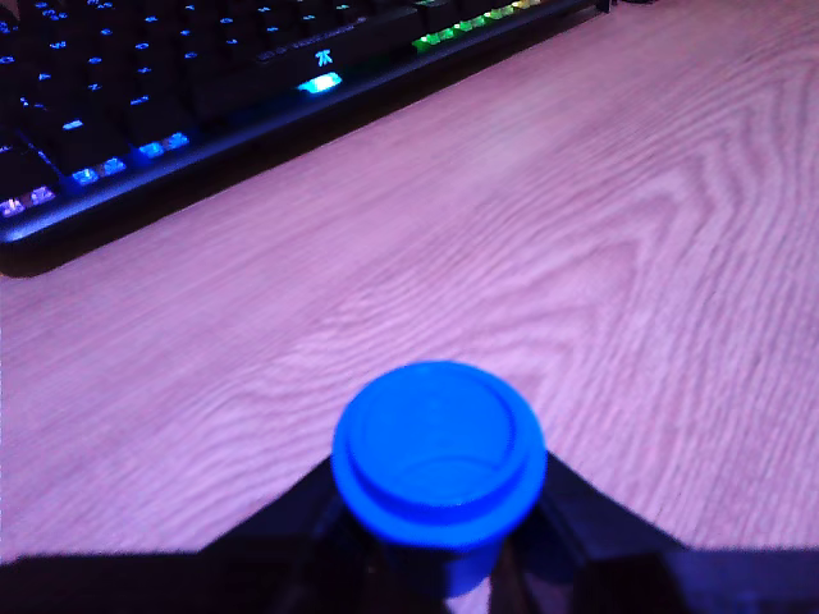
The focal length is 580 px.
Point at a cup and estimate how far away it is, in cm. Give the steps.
Location: (439, 457)
Opposite edges: (365, 526), (528, 407)
Size in the image = sqrt((528 - 365)^2 + (526 - 407)^2) = 202 px
Real size ≈ 3.0 cm
Distance = focal length * real size / size in the image = 580 * 3.0 / 202 = 8.6 cm
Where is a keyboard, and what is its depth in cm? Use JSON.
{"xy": [126, 95], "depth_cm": 20.3}
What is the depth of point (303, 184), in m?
0.231
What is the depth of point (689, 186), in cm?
22.5
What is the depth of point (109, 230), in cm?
21.1
